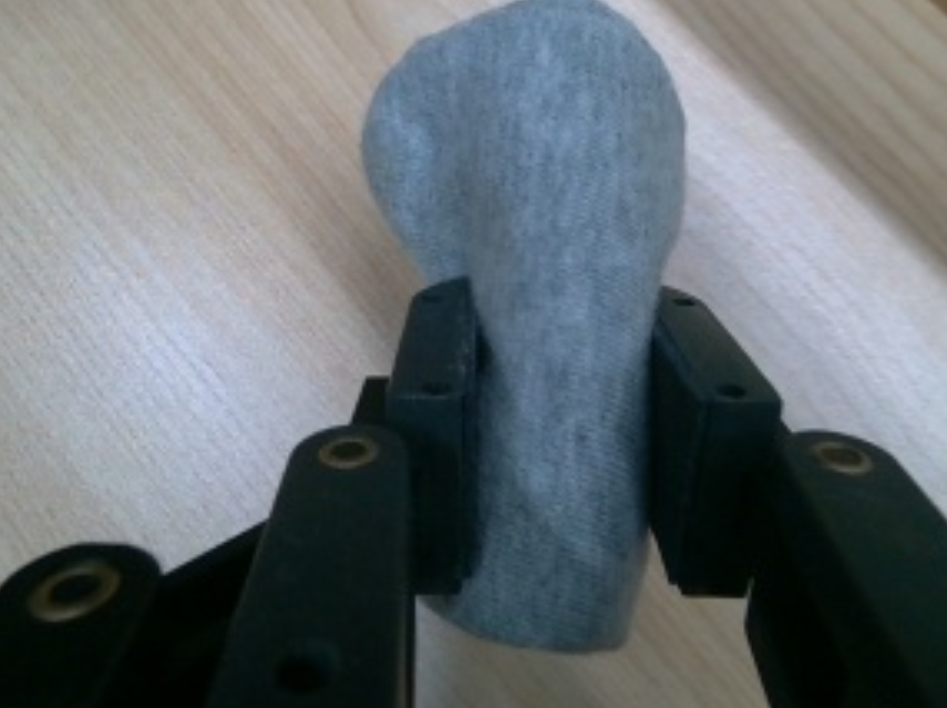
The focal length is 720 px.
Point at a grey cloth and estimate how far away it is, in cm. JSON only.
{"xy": [523, 124], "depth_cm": 8.1}
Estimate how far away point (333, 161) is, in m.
0.148
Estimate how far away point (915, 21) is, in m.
0.148
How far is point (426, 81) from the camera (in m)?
0.090
